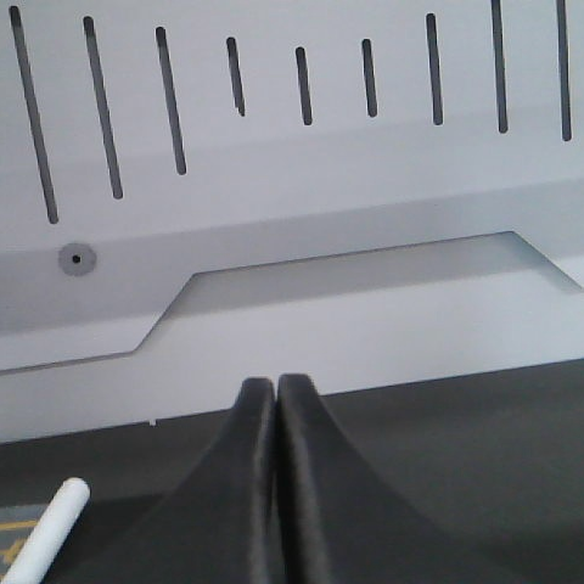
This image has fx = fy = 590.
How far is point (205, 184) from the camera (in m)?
0.892
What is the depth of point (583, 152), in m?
0.925
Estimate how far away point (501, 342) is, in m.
0.993
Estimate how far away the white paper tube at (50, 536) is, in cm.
62.9
